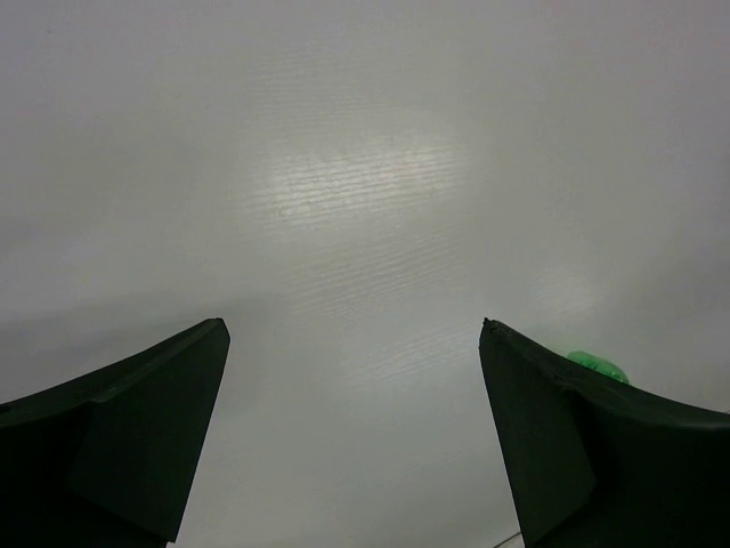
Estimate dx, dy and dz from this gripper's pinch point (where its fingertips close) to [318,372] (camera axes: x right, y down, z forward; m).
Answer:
(-0.029, 0.051, 0.166)

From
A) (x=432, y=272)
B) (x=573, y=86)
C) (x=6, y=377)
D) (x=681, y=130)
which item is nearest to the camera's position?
(x=6, y=377)

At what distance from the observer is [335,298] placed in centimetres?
31.3

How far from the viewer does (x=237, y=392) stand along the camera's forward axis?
0.294 meters

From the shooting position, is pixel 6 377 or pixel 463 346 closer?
pixel 6 377

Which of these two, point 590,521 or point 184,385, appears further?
point 184,385

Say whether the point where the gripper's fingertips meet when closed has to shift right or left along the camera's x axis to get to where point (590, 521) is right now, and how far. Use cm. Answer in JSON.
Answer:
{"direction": "right", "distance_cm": 4.5}

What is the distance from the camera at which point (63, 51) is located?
0.239 metres

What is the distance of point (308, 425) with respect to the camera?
316mm

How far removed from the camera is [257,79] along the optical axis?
27.8cm

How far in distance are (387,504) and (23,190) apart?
0.321 m

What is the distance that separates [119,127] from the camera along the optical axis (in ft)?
0.829

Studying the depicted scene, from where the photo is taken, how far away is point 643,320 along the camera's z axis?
43.9cm

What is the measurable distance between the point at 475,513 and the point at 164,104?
39.2 centimetres

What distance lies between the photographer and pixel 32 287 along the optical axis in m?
0.245

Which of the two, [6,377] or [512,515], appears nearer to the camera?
[6,377]

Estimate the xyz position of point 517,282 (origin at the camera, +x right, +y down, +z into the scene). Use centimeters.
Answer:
(12.4, 0.7, 37.3)

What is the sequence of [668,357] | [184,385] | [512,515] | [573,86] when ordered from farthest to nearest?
[668,357]
[512,515]
[573,86]
[184,385]

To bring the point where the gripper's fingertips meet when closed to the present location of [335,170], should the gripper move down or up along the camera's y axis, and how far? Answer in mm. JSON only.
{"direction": "up", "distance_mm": 89}

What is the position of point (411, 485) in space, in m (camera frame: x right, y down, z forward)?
(0.033, 0.168, 0.355)

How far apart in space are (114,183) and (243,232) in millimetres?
77

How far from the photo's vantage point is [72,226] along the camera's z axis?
0.249m

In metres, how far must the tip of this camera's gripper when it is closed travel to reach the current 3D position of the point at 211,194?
0.169

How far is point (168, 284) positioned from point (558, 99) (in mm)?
333

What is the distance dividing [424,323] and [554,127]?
198 millimetres

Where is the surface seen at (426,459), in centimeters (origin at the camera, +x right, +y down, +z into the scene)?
(4.6, 14.8, 35.8)

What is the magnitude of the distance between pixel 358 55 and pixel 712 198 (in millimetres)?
402
